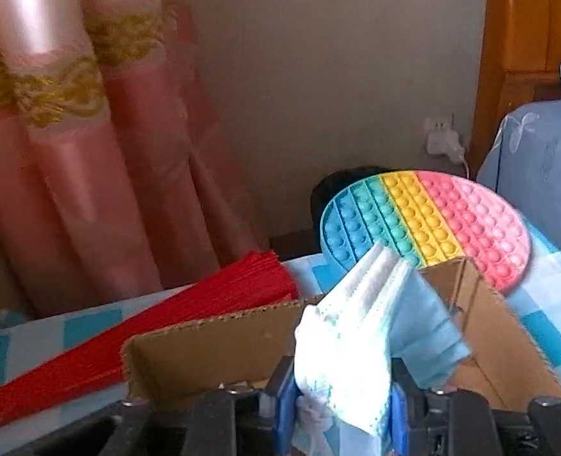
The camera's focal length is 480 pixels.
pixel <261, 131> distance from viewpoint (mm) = 1078
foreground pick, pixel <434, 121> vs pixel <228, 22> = pixel <228, 22>
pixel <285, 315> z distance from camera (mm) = 288
